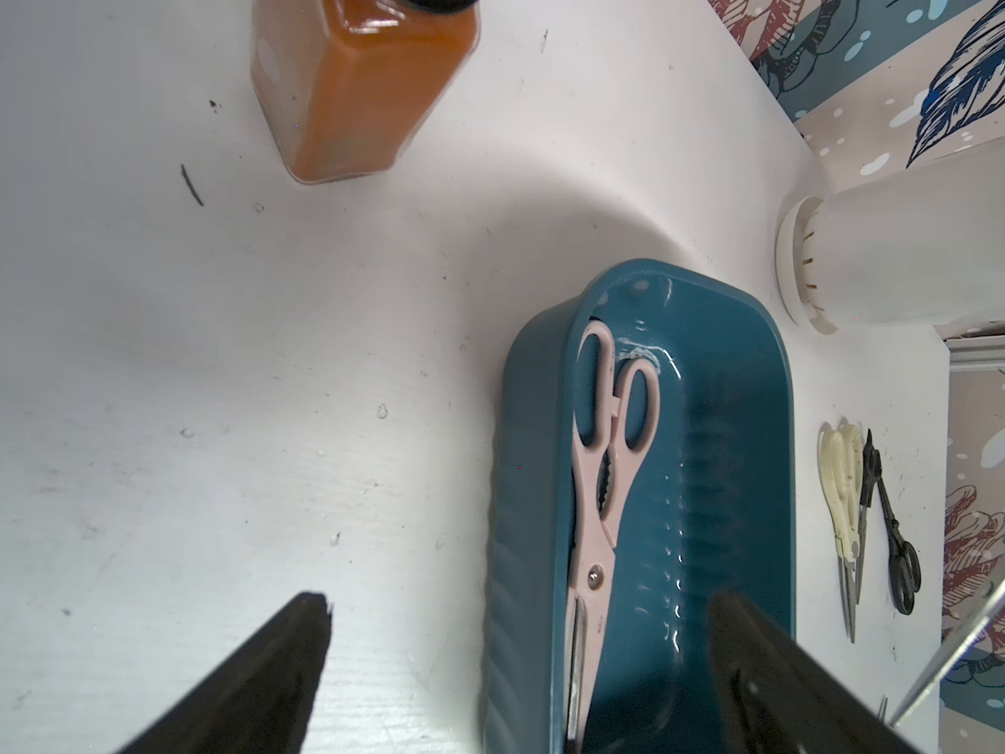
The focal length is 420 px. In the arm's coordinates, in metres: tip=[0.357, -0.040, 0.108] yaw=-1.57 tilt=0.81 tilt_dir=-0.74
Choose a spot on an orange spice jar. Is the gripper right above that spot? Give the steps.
Orange spice jar: pixel (353, 64)
Going straight down, the gripper lands at: (385, 519)
Error right in the image ~ -0.035 m
Error up in the image ~ 0.119 m
Image right, in the arm's axes = (cos(yaw), sin(yaw)) = (cos(-1.57), sin(-1.57)) = (0.001, -1.000)
Image up, in the arm's axes = (-sin(yaw), cos(yaw)) = (1.000, 0.001)
Move = error right * image right + error up * image up = -0.035 * (0.001, -1.000) + 0.119 * (1.000, 0.001) = (0.119, 0.035) m
New position = tip + move = (0.357, -0.040) + (0.119, 0.035) = (0.476, -0.005) m
Distance to move = sqrt(0.119**2 + 0.035**2) = 0.124 m
Lined up (within 0.02 m)? 0.124 >= 0.02, so no
